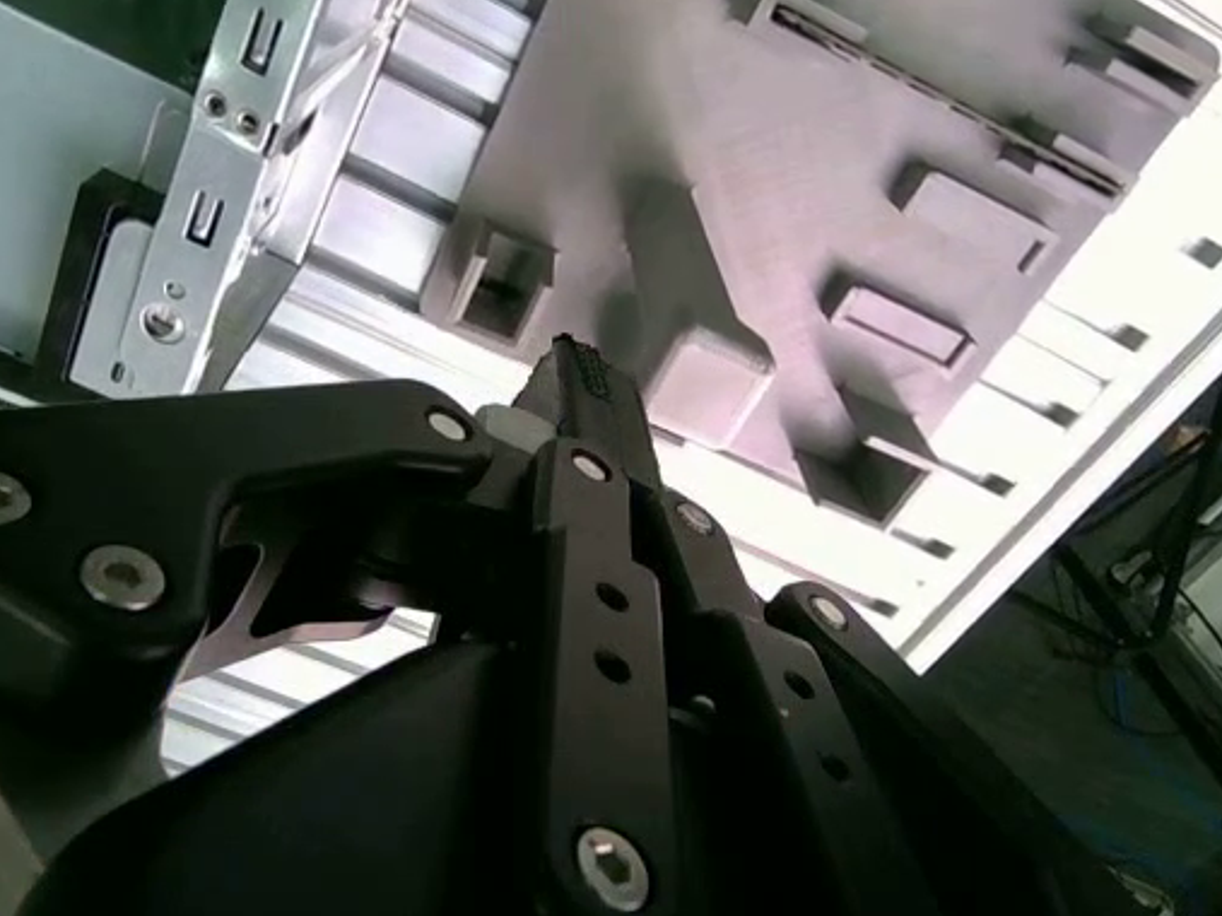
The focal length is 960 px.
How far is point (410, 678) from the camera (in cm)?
8.3
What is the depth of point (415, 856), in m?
0.066
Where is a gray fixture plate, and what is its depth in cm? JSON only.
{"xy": [644, 80], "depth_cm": 33.1}
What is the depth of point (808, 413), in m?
0.398
